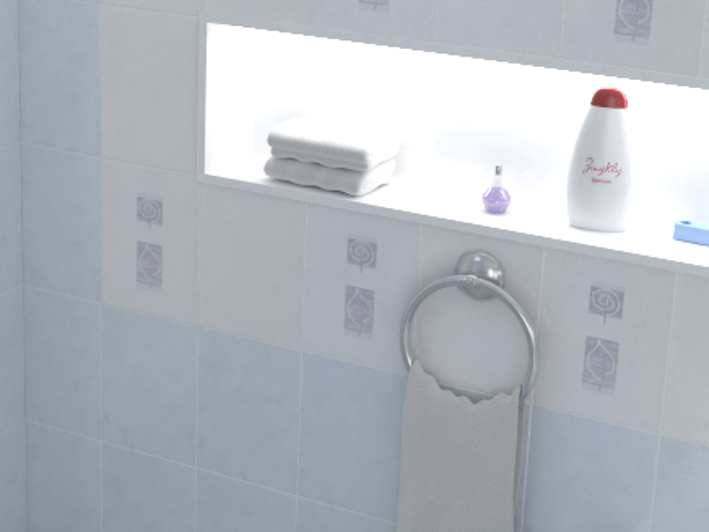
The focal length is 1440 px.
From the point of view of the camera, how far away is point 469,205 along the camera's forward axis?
2.85m

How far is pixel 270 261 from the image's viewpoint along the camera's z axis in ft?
9.79

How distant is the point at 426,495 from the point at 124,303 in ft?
2.65

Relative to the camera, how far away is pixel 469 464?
9.26ft

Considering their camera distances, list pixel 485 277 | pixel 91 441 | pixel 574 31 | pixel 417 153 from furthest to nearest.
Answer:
pixel 91 441
pixel 417 153
pixel 485 277
pixel 574 31

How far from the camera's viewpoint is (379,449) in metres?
2.99

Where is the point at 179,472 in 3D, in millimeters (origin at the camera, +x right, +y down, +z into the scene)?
(-387, 456, 3246)

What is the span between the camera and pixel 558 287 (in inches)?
106

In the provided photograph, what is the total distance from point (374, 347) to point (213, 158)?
520 mm

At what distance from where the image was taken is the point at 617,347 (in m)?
2.69

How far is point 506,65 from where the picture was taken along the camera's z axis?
2.83 meters

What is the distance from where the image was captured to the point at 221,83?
9.79ft

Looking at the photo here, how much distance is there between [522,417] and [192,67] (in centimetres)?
97

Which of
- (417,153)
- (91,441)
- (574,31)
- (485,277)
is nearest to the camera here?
(574,31)

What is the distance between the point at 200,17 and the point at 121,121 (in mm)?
316

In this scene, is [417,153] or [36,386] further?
[36,386]

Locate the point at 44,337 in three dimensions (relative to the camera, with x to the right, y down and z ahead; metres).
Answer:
(-0.70, 0.16, 3.32)

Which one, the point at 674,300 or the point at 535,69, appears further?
the point at 535,69

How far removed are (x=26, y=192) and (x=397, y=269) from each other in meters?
0.91

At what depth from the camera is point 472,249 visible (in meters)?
2.77

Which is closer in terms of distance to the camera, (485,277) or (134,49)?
(485,277)

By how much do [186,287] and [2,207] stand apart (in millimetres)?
456

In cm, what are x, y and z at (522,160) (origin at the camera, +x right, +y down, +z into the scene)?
(34, -21, 287)
